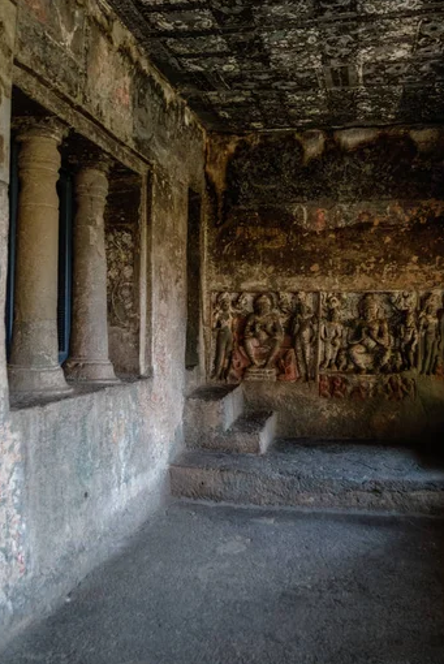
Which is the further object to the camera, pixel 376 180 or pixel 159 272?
pixel 376 180

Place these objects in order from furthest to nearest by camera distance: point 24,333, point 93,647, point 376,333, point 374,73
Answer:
point 376,333
point 374,73
point 24,333
point 93,647

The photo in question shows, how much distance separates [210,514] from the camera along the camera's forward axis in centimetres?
464

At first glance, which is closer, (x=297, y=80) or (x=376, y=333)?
(x=297, y=80)

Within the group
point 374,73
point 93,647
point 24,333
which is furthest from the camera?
point 374,73

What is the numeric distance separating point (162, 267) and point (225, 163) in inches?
79.0

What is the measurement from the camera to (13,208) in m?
4.10

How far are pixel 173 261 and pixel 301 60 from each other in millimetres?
2023

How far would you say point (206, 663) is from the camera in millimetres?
2652

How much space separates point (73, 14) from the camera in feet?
11.4

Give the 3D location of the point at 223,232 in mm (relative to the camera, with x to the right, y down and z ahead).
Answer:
(14, -1113, 6585)

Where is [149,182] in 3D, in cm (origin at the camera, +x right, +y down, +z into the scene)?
(-59, -121, 479)

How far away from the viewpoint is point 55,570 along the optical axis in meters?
3.22

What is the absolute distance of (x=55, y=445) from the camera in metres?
3.27

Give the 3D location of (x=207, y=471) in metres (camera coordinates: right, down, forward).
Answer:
(-0.12, 1.16, 4.94)

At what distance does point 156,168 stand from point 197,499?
279cm

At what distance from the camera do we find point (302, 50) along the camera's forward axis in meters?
4.42

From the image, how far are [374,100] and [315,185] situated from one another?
3.75ft

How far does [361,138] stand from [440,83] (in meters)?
1.28

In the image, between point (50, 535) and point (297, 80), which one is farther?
point (297, 80)

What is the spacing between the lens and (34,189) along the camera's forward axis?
11.6 ft

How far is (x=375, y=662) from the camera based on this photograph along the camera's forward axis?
2.66 m

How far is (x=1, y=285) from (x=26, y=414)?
2.23 ft
